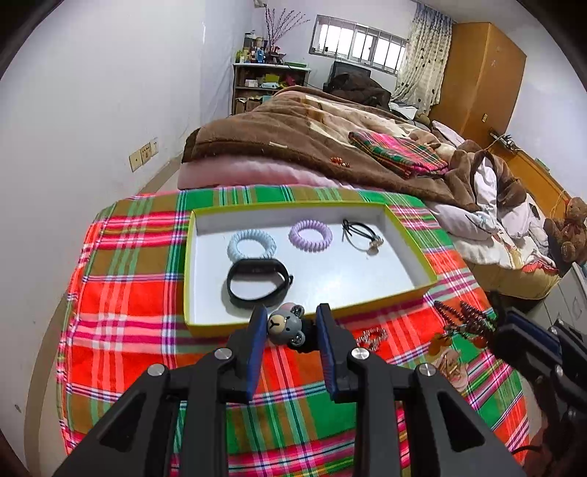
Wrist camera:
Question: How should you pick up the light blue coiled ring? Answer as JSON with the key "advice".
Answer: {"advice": "Pinch one side of the ring gently and lift straight up, so the coil is not stretched or snagged."}

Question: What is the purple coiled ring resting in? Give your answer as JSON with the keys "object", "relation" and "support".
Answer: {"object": "purple coiled ring", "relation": "in", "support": "white tray with yellow edges"}

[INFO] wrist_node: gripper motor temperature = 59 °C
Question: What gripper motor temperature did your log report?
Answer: The log reported a gripper motor temperature of 59 °C.

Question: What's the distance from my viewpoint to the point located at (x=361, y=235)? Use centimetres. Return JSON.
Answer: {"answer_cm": 30.8}

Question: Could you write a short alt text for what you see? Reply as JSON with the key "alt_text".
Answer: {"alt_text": "A robot gripper over a table with a plaid cloth and a shallow tray of hair ties, with a blanket-covered bed behind."}

